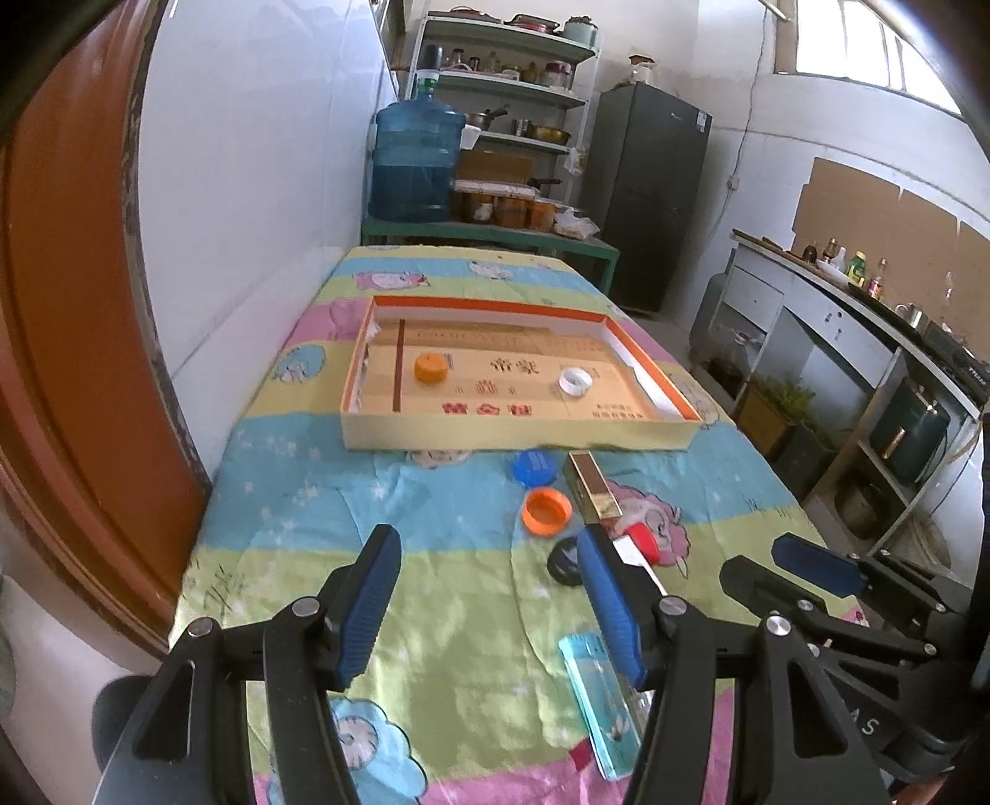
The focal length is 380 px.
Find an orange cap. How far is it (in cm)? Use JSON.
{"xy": [548, 509], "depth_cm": 24.2}
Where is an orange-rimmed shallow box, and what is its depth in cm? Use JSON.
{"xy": [500, 395], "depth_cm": 33.2}
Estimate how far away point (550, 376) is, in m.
0.37
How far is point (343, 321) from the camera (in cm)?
41.6
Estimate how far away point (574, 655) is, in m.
0.16
